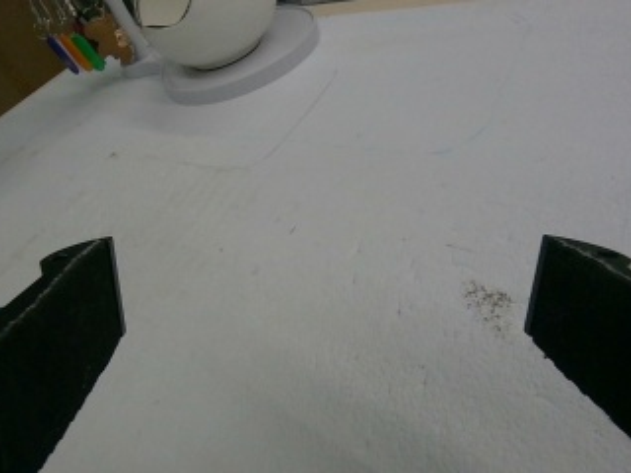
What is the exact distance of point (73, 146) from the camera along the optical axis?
407 mm

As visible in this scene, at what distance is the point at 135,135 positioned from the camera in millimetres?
387

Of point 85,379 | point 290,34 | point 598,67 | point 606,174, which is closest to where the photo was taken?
point 85,379

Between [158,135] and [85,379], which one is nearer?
[85,379]

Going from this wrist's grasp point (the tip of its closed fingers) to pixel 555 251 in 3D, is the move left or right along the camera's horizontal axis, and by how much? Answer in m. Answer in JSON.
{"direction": "right", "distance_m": 0.049}

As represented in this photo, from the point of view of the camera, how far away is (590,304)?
0.08m

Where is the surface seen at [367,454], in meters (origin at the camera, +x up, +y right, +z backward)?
(-0.079, 0.019, -0.157)

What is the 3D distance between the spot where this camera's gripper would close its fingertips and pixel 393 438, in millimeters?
86

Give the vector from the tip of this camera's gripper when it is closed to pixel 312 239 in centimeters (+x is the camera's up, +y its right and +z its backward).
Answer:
(0.5, -0.1, -12.4)

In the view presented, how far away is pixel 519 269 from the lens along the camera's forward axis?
0.19 metres

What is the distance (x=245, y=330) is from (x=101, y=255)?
13.2 centimetres

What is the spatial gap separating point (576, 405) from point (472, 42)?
272mm

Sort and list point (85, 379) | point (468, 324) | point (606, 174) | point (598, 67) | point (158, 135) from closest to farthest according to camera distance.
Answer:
point (85, 379), point (468, 324), point (606, 174), point (598, 67), point (158, 135)

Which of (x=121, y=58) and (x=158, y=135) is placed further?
(x=121, y=58)

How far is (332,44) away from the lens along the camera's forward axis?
396 millimetres

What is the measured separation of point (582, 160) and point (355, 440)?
0.18 m

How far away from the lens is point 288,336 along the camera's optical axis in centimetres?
19.9

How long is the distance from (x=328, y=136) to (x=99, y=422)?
8.60 inches

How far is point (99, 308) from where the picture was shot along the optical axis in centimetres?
7.9

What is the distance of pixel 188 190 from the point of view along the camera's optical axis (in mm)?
301

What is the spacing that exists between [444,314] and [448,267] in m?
0.03

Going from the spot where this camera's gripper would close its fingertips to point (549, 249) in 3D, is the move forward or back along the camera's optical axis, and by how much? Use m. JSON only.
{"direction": "back", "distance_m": 0.020}

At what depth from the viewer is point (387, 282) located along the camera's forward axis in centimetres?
20.5

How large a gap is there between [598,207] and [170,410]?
0.21m

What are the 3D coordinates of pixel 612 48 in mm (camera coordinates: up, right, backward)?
(117, 183, -280)

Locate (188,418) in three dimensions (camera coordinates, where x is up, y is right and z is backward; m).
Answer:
(-0.080, -0.056, -0.183)
